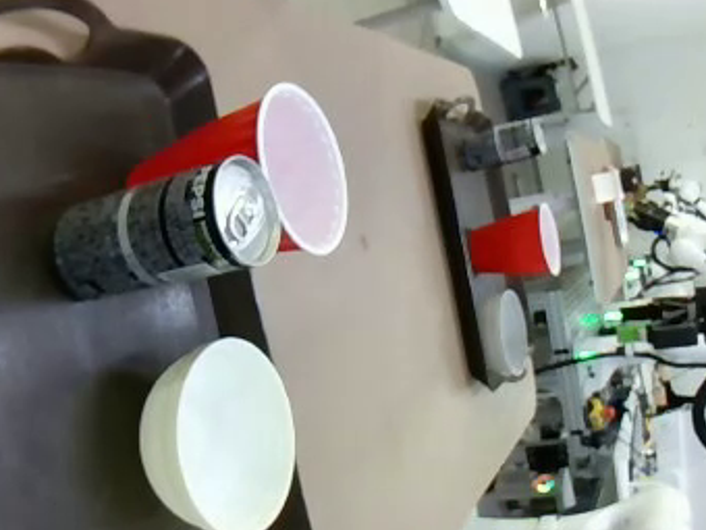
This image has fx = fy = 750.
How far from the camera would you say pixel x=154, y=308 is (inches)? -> 17.9
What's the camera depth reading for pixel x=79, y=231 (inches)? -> 14.4
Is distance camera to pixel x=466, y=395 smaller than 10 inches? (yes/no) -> No.
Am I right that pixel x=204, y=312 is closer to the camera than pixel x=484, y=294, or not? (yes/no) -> Yes.
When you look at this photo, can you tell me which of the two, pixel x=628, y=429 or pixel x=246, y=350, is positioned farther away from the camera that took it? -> pixel x=628, y=429
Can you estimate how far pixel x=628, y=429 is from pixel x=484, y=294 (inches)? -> 80.3
